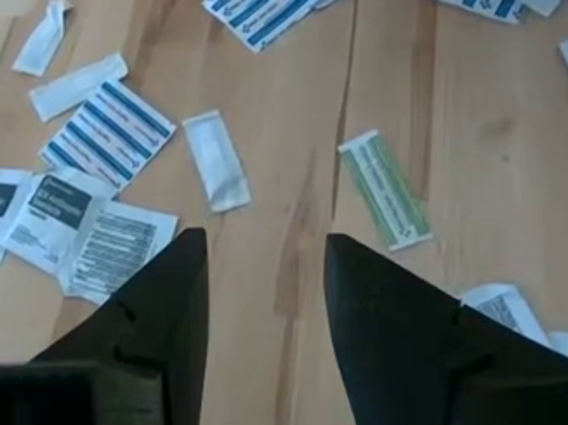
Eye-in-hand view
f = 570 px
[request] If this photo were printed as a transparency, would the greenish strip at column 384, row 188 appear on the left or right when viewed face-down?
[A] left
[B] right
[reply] [A] left
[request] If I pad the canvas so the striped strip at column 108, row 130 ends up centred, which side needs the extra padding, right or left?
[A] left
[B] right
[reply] [A] left
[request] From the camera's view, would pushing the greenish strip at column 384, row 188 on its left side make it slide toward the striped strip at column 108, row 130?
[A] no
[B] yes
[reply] [A] no
